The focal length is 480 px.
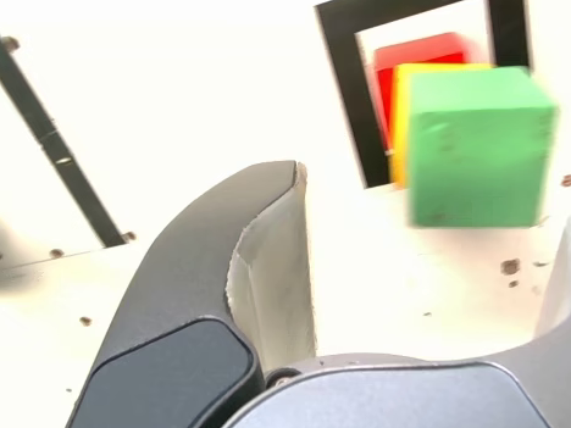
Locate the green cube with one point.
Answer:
[481, 144]

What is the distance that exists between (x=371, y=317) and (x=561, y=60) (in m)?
0.199

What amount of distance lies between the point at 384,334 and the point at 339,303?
0.043 meters

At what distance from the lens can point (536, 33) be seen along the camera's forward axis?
22.4 cm

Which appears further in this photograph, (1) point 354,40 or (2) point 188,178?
(2) point 188,178

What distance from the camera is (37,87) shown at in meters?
0.282

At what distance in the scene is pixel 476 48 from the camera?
0.233 m

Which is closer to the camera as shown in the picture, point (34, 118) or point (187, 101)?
point (187, 101)

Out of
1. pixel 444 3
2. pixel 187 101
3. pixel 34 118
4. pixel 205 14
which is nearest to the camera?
pixel 444 3

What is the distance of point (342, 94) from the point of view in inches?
10.07

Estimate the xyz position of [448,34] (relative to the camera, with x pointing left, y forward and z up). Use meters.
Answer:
(-0.079, 0.228, 0.087)

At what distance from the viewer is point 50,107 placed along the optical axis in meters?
0.288

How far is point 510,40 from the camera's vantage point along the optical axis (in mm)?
228

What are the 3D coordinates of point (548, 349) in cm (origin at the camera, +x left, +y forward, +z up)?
(-3.4, 6.1, -1.8)

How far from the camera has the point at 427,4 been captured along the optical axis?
225 mm

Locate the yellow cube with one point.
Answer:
[404, 112]

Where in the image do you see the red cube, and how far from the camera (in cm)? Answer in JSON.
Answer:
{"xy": [414, 48], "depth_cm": 22.3}

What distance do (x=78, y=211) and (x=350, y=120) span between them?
19.4cm

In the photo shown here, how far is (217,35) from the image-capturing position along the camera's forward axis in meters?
0.249

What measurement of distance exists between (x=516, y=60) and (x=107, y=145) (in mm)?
236
